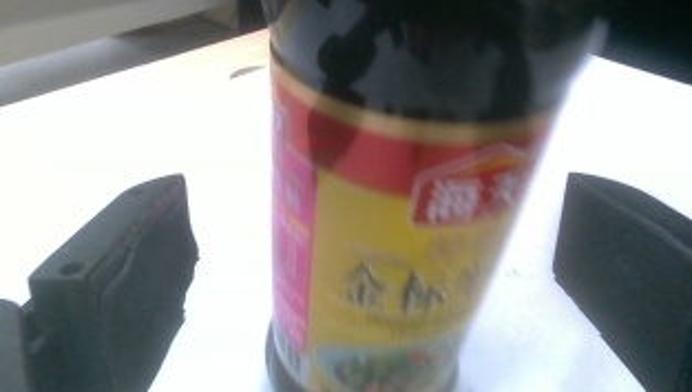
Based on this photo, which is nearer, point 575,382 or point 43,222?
point 575,382

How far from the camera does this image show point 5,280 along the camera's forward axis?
0.674 feet

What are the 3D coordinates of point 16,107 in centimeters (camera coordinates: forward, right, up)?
(34.0, -24.3, 6.5)

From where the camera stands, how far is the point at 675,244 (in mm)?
74

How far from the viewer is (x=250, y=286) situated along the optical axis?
21.6 centimetres

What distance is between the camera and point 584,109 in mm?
376

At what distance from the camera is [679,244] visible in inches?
2.89

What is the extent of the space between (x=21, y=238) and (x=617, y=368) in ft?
0.891

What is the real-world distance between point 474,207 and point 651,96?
0.397 metres

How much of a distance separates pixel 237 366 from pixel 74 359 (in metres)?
0.129

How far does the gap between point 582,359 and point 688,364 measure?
0.146 m

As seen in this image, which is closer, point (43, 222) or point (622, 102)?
point (43, 222)

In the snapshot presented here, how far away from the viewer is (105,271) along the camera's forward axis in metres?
0.066

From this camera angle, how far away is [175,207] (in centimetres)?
8.8

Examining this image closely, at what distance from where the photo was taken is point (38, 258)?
0.217m

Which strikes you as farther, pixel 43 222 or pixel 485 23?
pixel 43 222

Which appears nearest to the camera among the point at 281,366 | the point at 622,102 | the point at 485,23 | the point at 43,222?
the point at 485,23

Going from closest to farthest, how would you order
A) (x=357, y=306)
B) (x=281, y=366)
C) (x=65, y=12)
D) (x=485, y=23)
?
(x=485, y=23), (x=357, y=306), (x=281, y=366), (x=65, y=12)

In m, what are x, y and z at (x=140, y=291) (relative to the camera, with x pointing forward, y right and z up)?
(0.075, -0.033, -0.015)

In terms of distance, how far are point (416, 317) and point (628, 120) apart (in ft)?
1.100

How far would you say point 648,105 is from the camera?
15.46 inches

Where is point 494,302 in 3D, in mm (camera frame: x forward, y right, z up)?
(222, 67, -48)

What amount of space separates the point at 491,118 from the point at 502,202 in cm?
2.3
